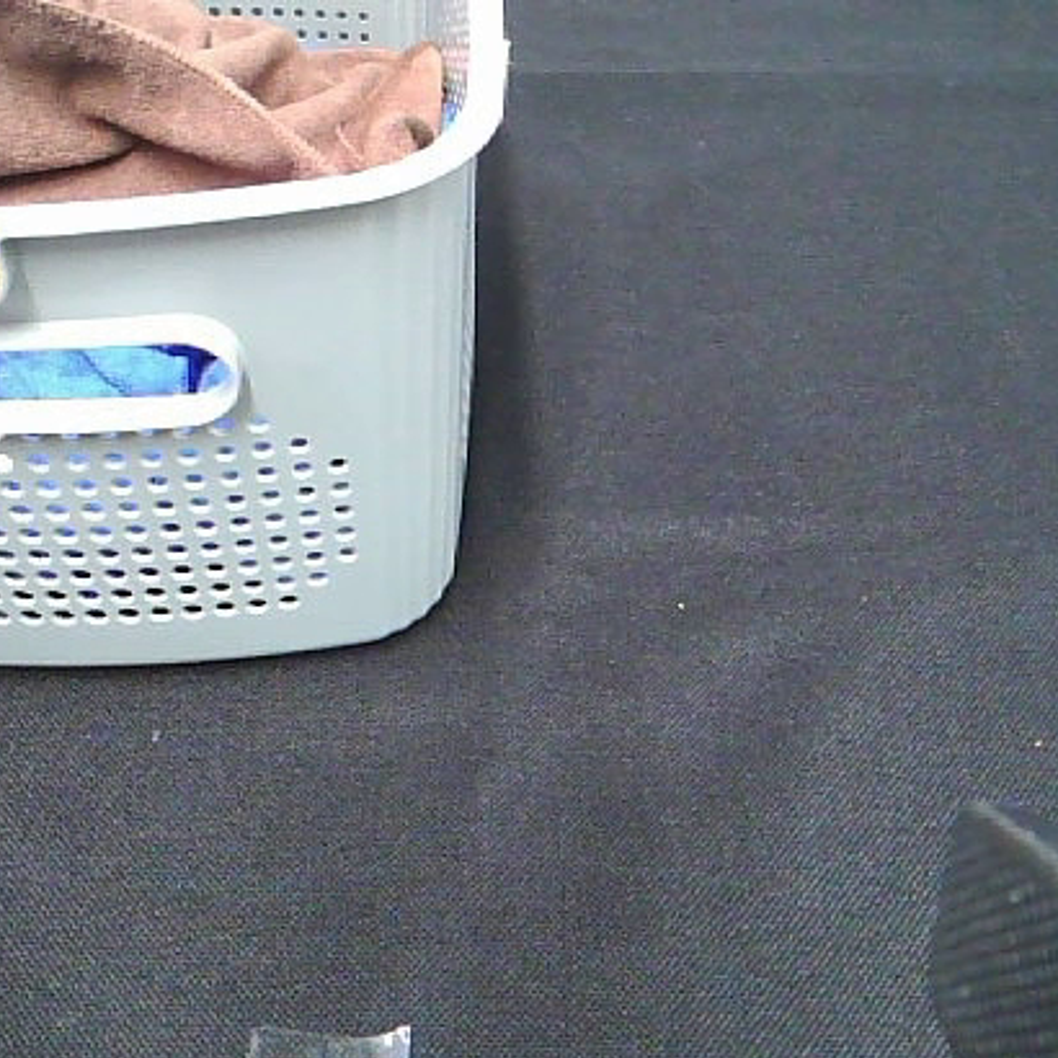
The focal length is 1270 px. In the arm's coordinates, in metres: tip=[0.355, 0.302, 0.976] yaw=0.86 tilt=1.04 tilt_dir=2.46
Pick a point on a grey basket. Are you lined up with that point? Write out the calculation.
Grey basket: at (150, 494)
Going straight down, the gripper lands: below the picture
Error right in the picture ≈ -0.091 m
Error up in the picture ≈ 0.193 m
Picture right, in the arm's axes = (cos(yaw), sin(yaw)) = (cos(0.86), sin(0.86)) = (0.652, 0.758)
Picture up, in the arm's axes = (-sin(yaw), cos(yaw)) = (-0.758, 0.652)
Move = error right * picture right + error up * picture up = -0.091 * (0.652, 0.758) + 0.193 * (-0.758, 0.652) = (-0.206, 0.057) m
New position = tip + move = (0.355, 0.302) + (-0.206, 0.057) = (0.149, 0.359) m
Length of the move = sqrt((-0.206)^2 + 0.057^2) = 0.214 m
Lined up (within 0.02 m)? 0.214 >= 0.02, so no
